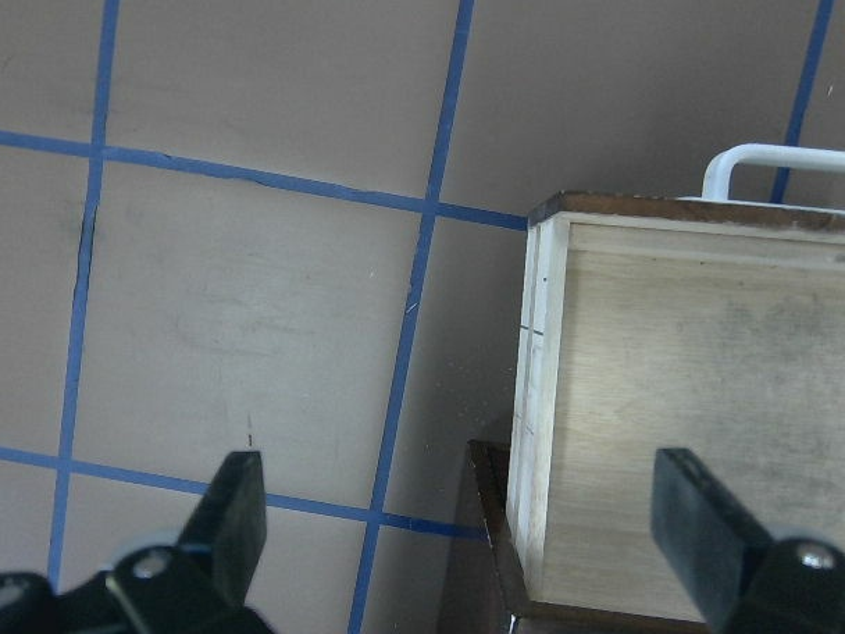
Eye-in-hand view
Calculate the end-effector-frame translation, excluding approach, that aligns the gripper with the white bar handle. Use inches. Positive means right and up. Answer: [+6.8, +3.0]
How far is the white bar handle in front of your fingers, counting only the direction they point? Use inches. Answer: 8.9
